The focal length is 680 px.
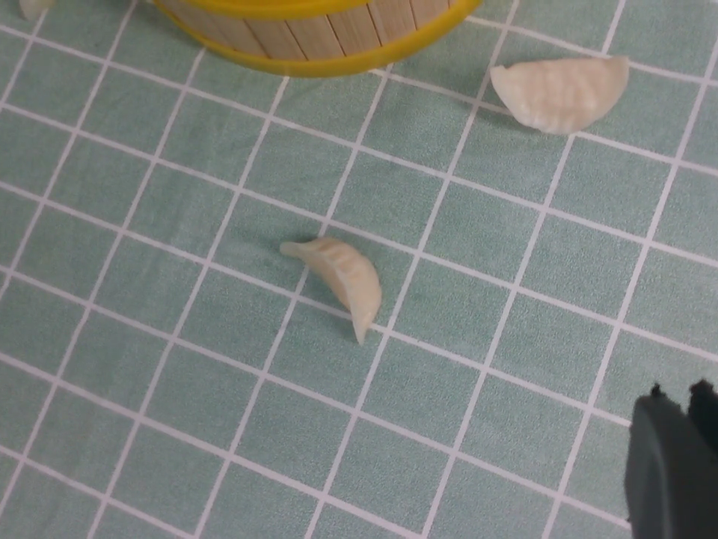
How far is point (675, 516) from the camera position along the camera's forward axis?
7.7cm

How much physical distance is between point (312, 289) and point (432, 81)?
0.118 m

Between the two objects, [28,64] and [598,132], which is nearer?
[598,132]

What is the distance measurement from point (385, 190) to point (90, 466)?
195mm

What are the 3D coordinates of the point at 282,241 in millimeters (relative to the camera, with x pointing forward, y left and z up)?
(338, 38, 14)

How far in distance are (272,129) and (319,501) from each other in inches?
7.20

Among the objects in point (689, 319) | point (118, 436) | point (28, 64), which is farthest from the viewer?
point (28, 64)

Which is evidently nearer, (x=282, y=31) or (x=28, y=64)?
(x=282, y=31)

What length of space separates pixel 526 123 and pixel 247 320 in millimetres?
162

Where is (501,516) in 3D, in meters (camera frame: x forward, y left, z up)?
(0.291, -0.062, -0.108)

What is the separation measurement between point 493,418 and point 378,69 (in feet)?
0.593

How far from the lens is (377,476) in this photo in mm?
306

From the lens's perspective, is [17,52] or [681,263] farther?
[17,52]

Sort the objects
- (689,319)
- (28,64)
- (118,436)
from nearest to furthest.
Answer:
1. (689,319)
2. (118,436)
3. (28,64)

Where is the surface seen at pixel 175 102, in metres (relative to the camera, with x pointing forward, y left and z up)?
(0.364, 0.095, 0.087)

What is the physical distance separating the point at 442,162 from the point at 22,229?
0.221m

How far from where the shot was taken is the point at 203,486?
0.323 m

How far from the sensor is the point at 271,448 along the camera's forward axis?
31.9 centimetres

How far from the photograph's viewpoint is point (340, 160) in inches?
13.35

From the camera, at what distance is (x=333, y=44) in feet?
1.054

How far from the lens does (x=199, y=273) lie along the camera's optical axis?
0.344 metres

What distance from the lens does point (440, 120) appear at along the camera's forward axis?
332 millimetres

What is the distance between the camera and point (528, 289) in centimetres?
30.7
